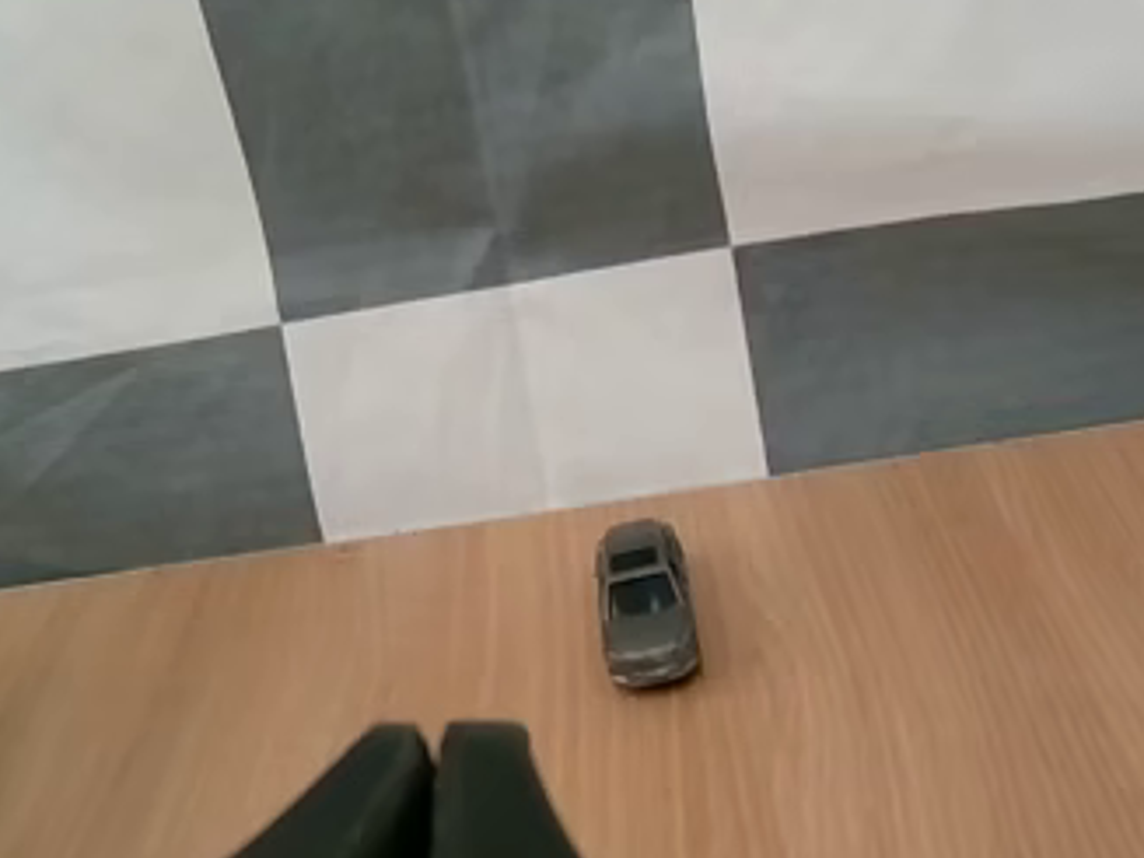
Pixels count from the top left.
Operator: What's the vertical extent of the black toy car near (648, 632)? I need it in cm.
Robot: 2.3
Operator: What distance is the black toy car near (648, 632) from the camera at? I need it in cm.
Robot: 36.9
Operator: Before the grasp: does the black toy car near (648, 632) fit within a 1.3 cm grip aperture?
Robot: no
